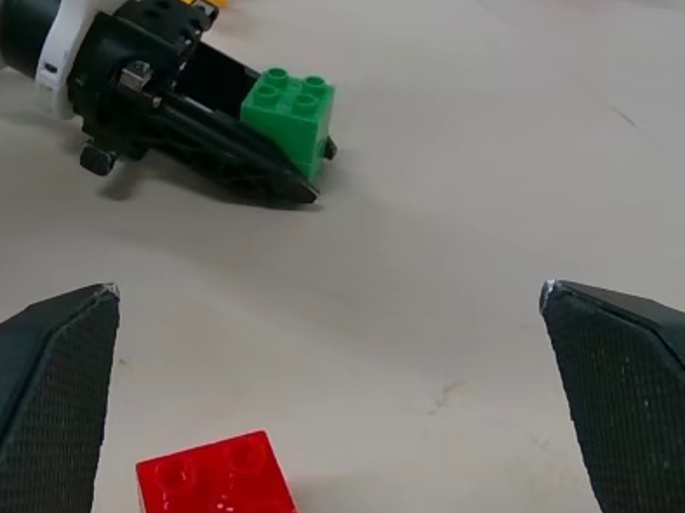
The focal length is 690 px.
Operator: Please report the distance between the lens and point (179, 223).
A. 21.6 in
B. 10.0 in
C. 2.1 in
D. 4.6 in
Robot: B
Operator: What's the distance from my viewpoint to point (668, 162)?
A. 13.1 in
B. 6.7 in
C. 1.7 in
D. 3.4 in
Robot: A
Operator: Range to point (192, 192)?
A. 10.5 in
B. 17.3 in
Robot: A
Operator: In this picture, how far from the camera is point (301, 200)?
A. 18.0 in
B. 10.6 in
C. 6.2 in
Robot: B
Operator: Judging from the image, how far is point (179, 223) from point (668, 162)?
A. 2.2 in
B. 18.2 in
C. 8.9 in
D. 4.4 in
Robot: C
